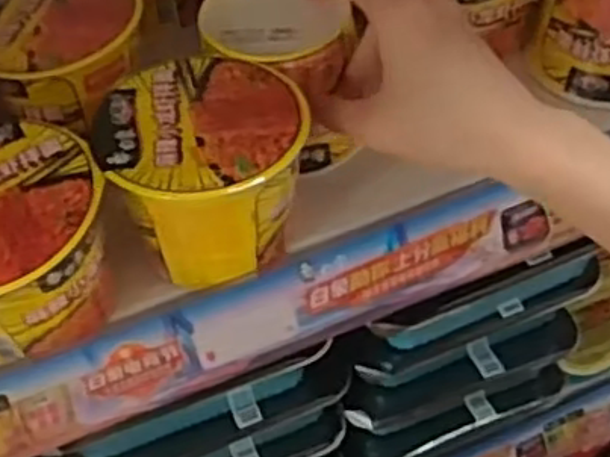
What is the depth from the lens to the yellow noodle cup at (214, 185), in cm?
43.2
